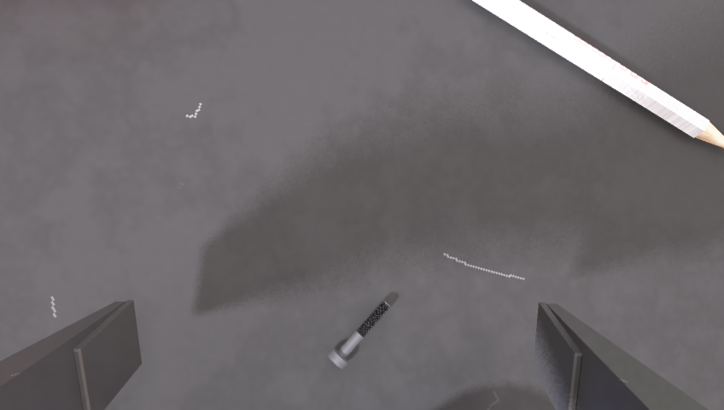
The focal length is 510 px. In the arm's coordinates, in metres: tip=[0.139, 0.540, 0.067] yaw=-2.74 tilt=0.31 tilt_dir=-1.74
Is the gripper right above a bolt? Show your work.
Bolt: at (356, 337)
Spot straight below the gripper: (326, 310)
Error right in the picture: about 0.008 m
Error up in the picture: about -0.007 m
Picture right, in the arm's axes = (cos(yaw), sin(yaw)) = (cos(-2.74), sin(-2.74)) = (-0.920, -0.391)
Picture up, in the arm's axes = (-sin(yaw), cos(yaw)) = (0.391, -0.920)
Move = error right * picture right + error up * picture up = 0.008 * (-0.920, -0.391) + (-0.007) * (0.391, -0.920) = (-0.010, 0.003) m
Target = tip + move = (0.139, 0.540) + (-0.010, 0.003) = (0.129, 0.543) m
Length of the move = sqrt((-0.010)^2 + 0.003^2) = 0.010 m
Lined up (within 0.02 m)? 0.010 < 0.02, so yes
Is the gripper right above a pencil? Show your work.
Pencil: at (604, 68)
Spot straight below the gripper: (326, 310)
Error right in the picture: about 0.081 m
Error up in the picture: about 0.070 m
Picture right, in the arm's axes = (cos(yaw), sin(yaw)) = (cos(-2.74), sin(-2.74)) = (-0.920, -0.391)
Picture up, in the arm's axes = (-sin(yaw), cos(yaw)) = (0.391, -0.920)
Move = error right * picture right + error up * picture up = 0.081 * (-0.920, -0.391) + 0.070 * (0.391, -0.920) = (-0.047, -0.096) m
Target = tip + move = (0.139, 0.540) + (-0.047, -0.096) = (0.092, 0.444) m
Length of the move = sqrt((-0.047)^2 + (-0.096)^2) = 0.107 m
Lined up (within 0.02 m)? 0.107 >= 0.02, so no
